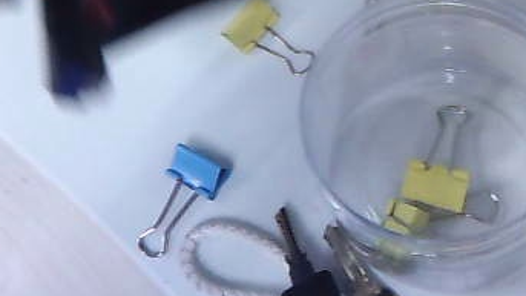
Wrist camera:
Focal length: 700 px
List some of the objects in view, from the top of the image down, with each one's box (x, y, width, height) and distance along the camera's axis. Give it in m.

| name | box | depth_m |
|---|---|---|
| yellow binder clip | [400, 106, 71, 107] | 0.283 |
| blue binder clip | [138, 144, 94, 114] | 0.308 |
| yellow binder clip | [383, 198, 46, 37] | 0.278 |

